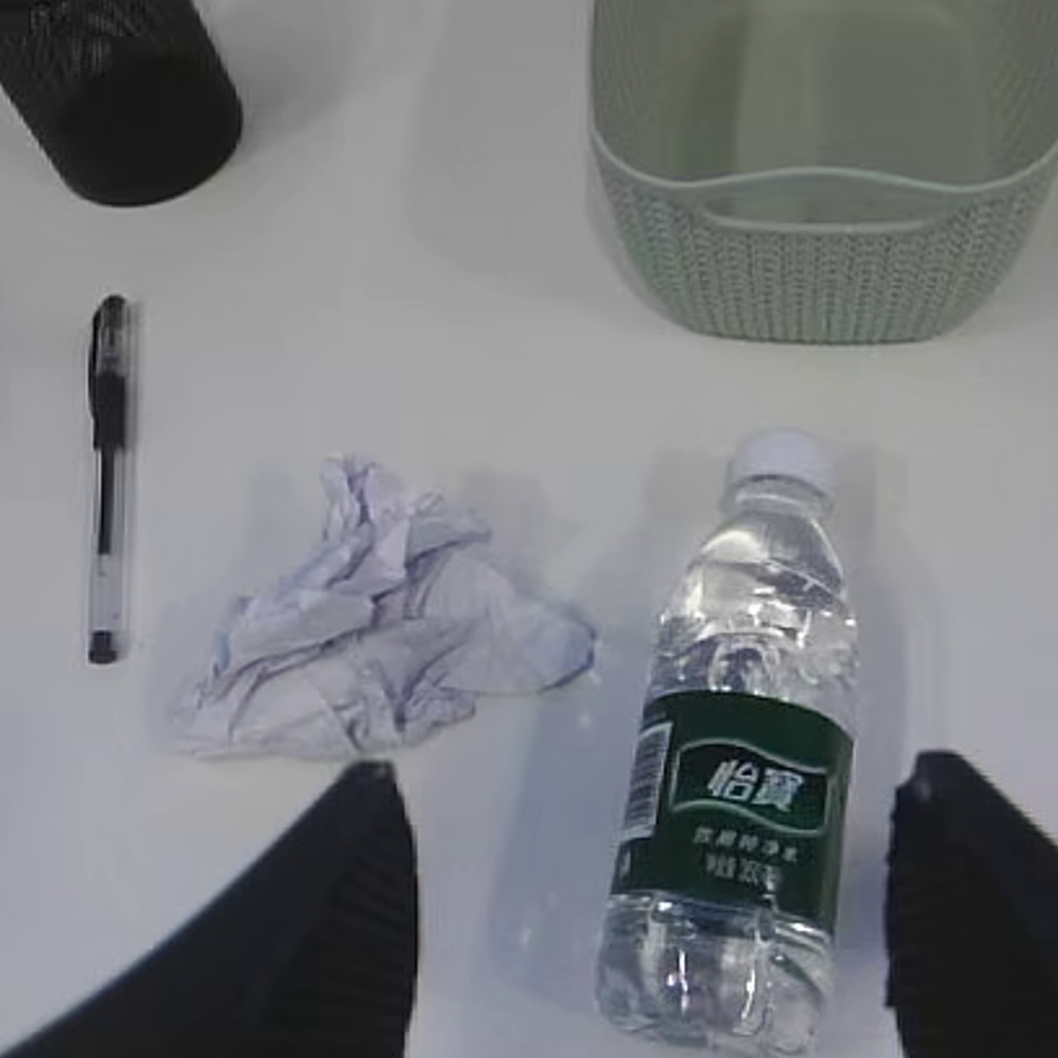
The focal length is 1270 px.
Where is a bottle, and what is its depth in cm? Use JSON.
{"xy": [717, 952], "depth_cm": 31.0}
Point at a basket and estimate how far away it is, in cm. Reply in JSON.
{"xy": [833, 128], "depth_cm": 50.3}
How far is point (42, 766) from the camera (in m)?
0.41
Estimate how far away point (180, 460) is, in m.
0.46
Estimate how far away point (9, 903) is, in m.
0.39
